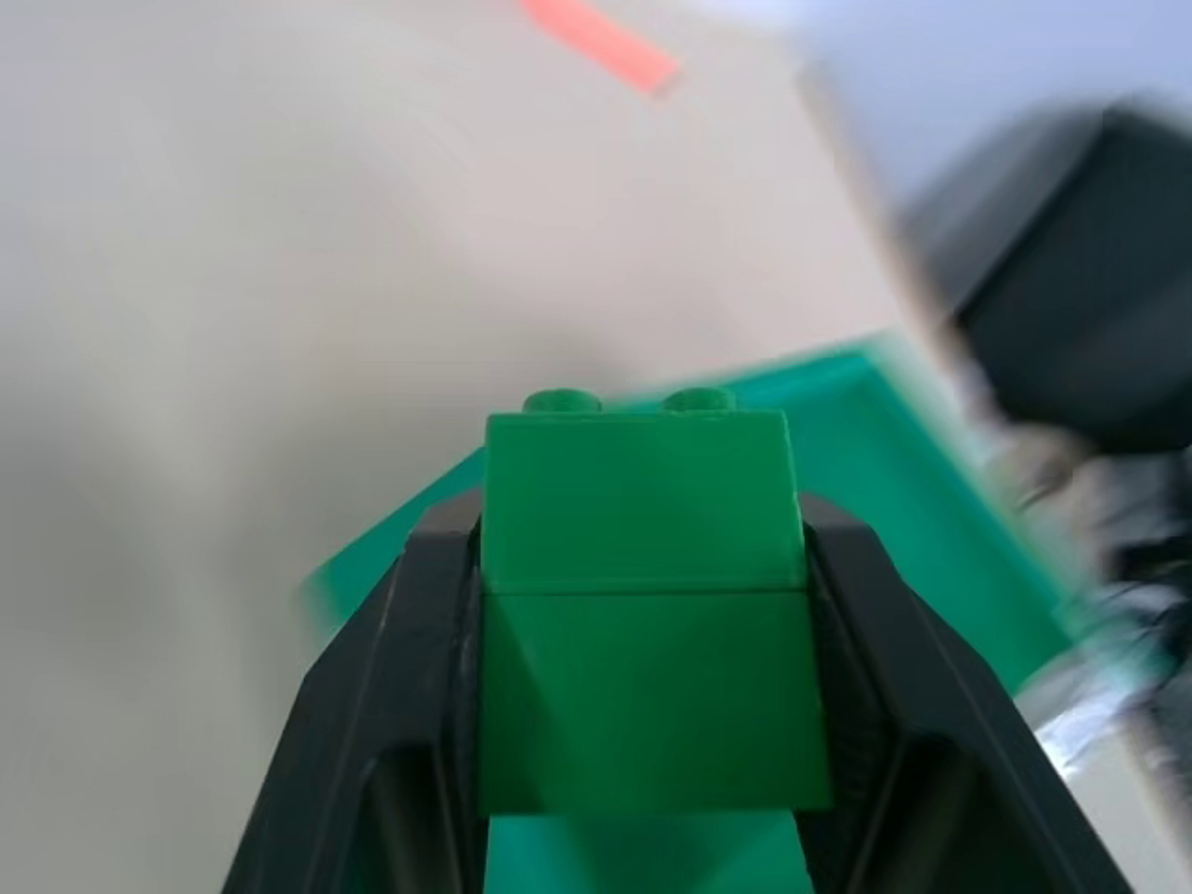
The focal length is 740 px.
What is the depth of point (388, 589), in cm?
6.9
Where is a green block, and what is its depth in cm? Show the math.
Pixel: (643, 604)
Endpoints: (483, 706), (818, 701)
Size in pixels = √((818 - 483)² + (706 - 701)²) = 335 px
Physical size ≈ 3.1 cm
Depth = focal length · physical size / size in pixels = 740 · 3.1 / 335 = 6.8 cm
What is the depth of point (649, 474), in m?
0.07
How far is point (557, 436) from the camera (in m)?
0.08
